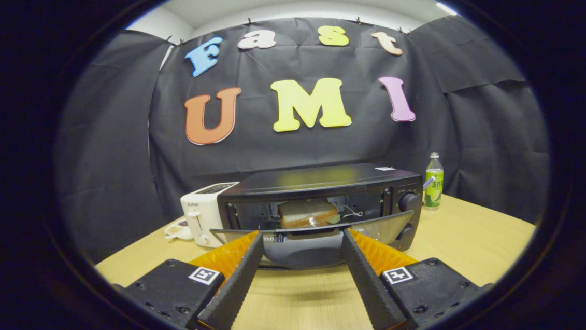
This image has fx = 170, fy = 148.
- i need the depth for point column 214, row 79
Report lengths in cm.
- Estimated at 74.3 centimeters.
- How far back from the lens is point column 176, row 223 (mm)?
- It's about 480 millimeters away.
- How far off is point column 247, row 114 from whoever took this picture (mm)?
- It's about 719 millimeters away.
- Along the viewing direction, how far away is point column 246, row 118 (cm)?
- The camera is 71.7 centimeters from point column 246, row 118.
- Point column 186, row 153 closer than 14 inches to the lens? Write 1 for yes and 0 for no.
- 0
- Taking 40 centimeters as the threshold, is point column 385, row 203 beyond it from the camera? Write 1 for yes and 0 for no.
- 0
